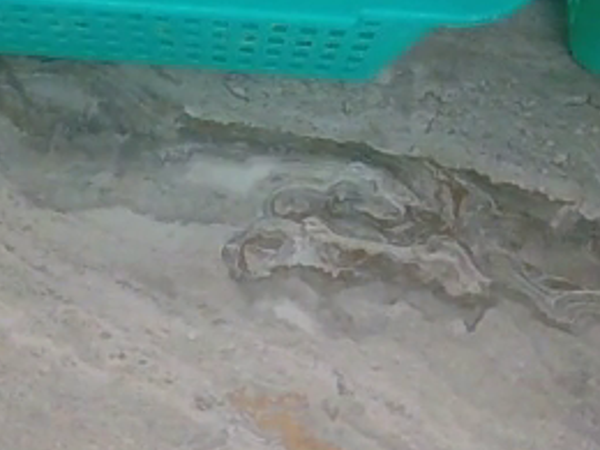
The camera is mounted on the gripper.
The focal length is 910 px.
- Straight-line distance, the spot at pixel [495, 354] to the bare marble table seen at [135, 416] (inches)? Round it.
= 5
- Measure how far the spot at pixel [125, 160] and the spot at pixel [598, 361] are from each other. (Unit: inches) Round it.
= 8
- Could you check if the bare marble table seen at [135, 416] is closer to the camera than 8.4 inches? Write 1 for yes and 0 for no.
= 0
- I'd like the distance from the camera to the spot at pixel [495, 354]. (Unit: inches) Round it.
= 14
